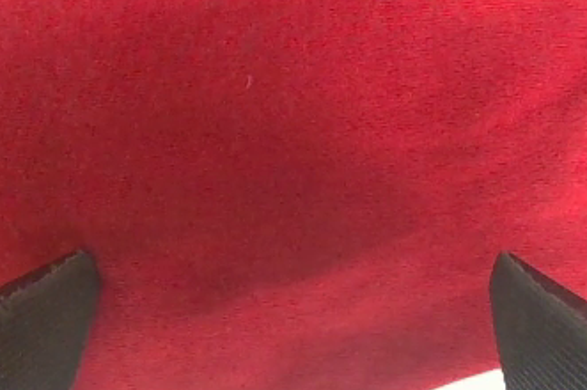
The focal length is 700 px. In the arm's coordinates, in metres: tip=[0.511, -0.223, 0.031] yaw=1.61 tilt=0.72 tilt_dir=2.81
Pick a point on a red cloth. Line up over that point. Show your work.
Red cloth: at (298, 36)
Going straight down, the gripper lands at: (275, 249)
Offset right in the image ≈ 0.005 m
Offset up in the image ≈ 0.048 m
Image right, in the arm's axes = (cos(yaw), sin(yaw)) = (cos(1.61), sin(1.61)) = (-0.039, 0.999)
Image up, in the arm's axes = (-sin(yaw), cos(yaw)) = (-0.999, -0.039)
Move = offset right * image right + offset up * image up = 0.005 * (-0.039, 0.999) + 0.048 * (-0.999, -0.039) = (-0.048, 0.003) m
Target = tip + move = (0.511, -0.223) + (-0.048, 0.003) = (0.463, -0.220) m
Length of the move = sqrt((-0.048)^2 + 0.003^2) = 0.048 m
Lined up before the move (within 0.02 m)? 0.048 >= 0.02, so no
